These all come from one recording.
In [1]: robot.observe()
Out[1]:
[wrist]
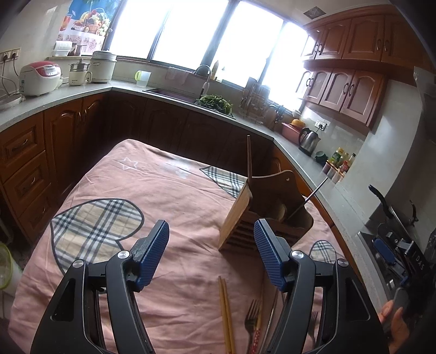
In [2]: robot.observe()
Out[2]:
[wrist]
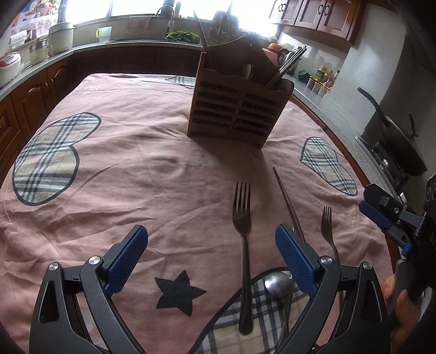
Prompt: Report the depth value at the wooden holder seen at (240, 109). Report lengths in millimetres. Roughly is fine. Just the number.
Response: 239

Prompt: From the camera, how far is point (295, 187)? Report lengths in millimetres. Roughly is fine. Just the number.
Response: 252

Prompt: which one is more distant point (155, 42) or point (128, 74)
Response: point (155, 42)

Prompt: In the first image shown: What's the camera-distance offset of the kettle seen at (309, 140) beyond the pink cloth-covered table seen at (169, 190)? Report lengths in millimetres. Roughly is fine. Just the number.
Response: 902

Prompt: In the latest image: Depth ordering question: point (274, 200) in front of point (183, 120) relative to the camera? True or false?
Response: True.

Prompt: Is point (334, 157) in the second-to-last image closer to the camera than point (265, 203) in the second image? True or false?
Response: False.

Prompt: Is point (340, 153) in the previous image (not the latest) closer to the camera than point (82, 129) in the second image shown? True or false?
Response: False.

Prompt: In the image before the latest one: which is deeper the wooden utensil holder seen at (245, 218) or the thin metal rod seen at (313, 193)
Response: thin metal rod

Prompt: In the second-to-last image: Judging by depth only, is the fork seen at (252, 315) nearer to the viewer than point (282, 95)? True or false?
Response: True.

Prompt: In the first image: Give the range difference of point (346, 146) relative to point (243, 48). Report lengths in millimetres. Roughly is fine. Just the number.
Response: -440

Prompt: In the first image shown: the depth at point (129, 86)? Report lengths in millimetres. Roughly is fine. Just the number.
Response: 1218

